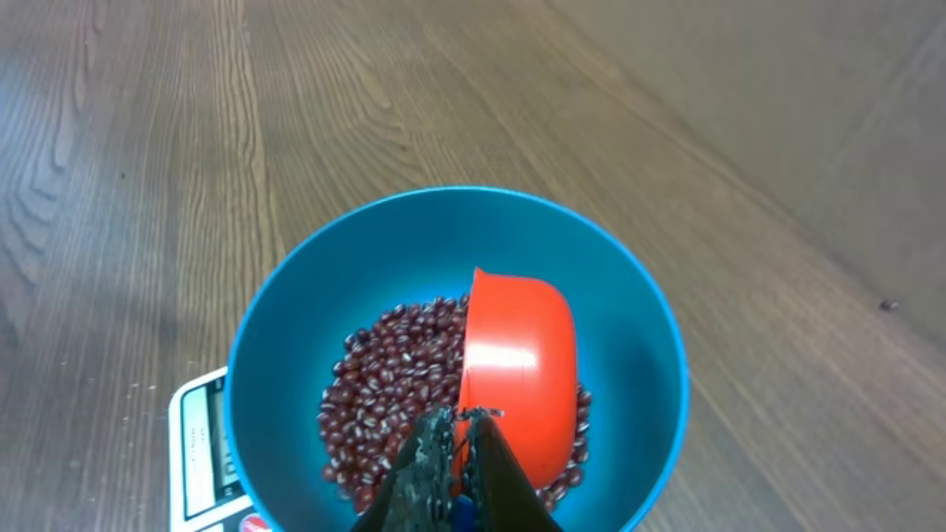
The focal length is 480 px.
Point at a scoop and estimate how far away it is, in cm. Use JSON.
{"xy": [521, 364], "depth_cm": 12.5}
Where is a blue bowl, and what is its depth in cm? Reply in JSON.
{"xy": [395, 253], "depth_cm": 24.4}
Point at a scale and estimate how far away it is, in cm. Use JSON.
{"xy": [212, 507], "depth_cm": 21.9}
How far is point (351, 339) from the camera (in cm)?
23.8
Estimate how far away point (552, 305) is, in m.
0.14
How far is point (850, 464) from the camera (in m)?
0.25
